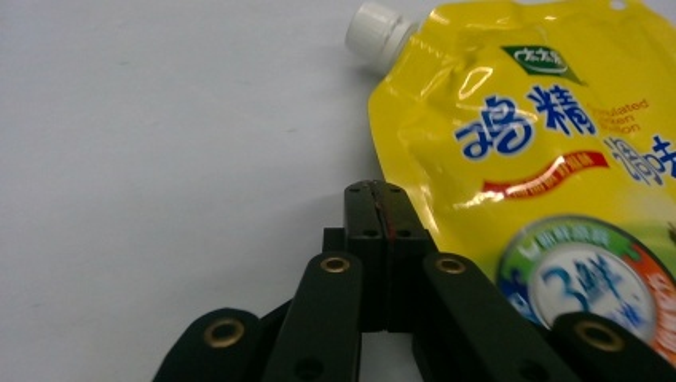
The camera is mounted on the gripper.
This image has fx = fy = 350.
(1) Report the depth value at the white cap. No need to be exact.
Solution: The depth is 13 centimeters.
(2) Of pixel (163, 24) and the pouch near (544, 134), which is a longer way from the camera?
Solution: It's pixel (163, 24).
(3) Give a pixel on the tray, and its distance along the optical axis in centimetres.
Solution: I can't tell, because I don't see any tray.
